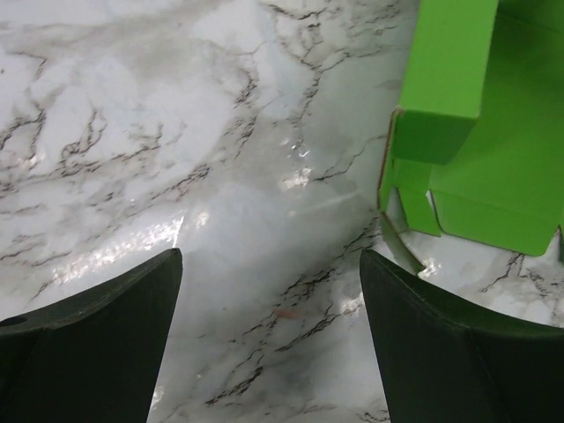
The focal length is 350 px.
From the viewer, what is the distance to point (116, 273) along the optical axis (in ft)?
0.529

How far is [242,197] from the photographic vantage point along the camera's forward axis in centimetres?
17.3

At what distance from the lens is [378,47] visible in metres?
0.192

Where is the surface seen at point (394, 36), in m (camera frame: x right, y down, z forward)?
(0.062, -0.101, 0.194)

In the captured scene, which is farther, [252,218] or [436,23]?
[252,218]

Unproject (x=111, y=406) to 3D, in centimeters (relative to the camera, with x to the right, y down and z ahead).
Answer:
(-4.6, 5.1, 9.0)

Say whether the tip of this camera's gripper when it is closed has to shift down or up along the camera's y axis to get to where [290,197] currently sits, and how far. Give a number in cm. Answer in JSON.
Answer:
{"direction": "up", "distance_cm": 2.8}

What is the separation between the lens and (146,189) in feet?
0.548

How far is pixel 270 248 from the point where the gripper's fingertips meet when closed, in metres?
0.023

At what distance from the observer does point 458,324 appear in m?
0.070

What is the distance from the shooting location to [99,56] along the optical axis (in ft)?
0.561

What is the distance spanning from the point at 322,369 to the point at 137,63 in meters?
0.179

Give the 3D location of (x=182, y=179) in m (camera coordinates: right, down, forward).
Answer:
(-0.050, -0.018, 0.170)

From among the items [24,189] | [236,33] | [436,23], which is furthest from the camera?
[236,33]

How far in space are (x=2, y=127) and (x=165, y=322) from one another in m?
0.125

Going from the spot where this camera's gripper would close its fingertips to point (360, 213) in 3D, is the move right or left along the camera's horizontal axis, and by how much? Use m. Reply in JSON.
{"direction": "right", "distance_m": 0.046}

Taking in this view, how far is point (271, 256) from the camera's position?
0.171 meters

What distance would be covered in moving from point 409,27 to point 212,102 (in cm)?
12.0

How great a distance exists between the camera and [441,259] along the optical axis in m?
0.182

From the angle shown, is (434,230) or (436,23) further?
(434,230)

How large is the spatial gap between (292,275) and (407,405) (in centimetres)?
8.6

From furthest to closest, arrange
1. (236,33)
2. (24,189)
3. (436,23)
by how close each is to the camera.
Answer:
(236,33) → (24,189) → (436,23)

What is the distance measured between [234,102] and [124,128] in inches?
2.20

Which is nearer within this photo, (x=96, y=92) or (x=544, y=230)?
(x=96, y=92)

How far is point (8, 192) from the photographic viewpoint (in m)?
0.159

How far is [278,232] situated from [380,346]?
2.90 inches

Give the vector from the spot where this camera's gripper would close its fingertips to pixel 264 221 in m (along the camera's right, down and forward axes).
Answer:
(-0.003, -0.016, 0.024)
